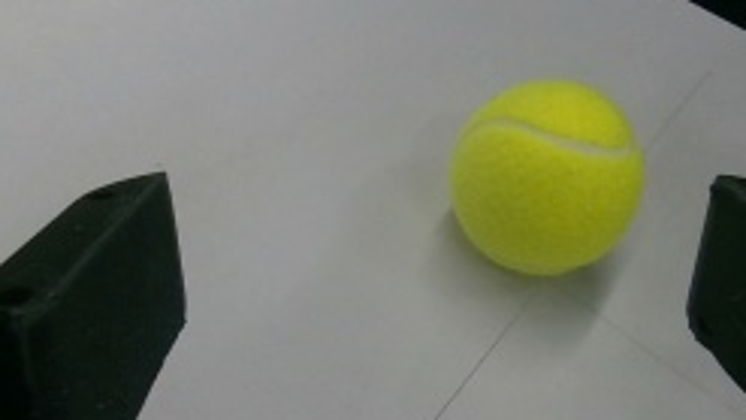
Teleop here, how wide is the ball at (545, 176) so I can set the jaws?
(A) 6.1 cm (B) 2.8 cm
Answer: A
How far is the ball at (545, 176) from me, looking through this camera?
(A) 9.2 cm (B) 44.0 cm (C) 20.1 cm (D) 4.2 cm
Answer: C
